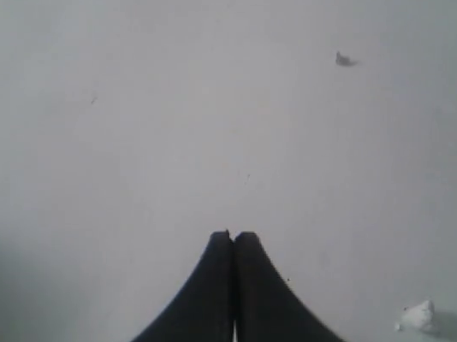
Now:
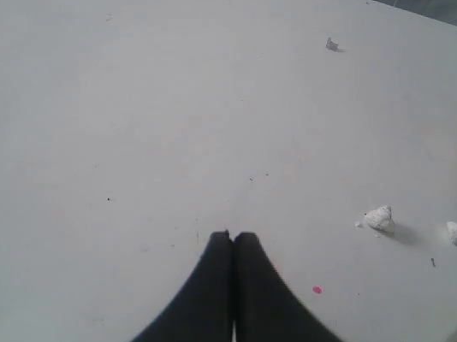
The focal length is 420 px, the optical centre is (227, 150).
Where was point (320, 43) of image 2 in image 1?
[328, 60]
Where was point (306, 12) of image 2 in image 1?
[307, 17]
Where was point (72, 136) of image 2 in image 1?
[77, 280]
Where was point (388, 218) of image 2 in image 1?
[431, 320]
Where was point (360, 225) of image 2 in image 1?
[401, 328]
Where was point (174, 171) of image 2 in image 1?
hidden
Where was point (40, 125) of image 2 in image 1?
[44, 273]
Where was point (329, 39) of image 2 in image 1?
[338, 55]
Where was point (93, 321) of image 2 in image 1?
out of view
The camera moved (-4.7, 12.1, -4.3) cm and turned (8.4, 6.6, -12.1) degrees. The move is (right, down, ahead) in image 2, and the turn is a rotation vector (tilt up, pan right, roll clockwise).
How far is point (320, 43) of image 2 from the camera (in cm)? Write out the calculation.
Same point in image 1: (328, 60)
Lens distortion: small
Without the rotation = (328, 60) rotated by (-8.4, -6.6, 12.1) degrees = (287, 141)
Disparity in y = 141 − 43 = 98 px
Pixels from centre = 141 − 150 = -9 px
Depth = (focal length × move down − pixels from centre × move ahead) / disparity = (420 × 12.1 − (-9) × (-4.3)) / 98 = (5082 − 38.7) / 98 = 5043.3 / 98 = 51.5 cm
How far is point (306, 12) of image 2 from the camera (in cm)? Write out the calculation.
Same point in image 1: (307, 17)
Lens distortion: small
Without the rotation = (307, 17) rotated by (-8.4, -6.6, 12.1) degrees = (275, 97)
Disparity in y = 97 − 12 = 85 px
Pixels from centre = 97 − 150 = -53 px
Depth = (focal length × move down − pixels from centre × move ahead) / disparity = (420 × 12.1 − (-53) × (-4.3)) / 85 = (5082 − 227.9) / 85 = 4854.1 / 85 = 57.1 cm
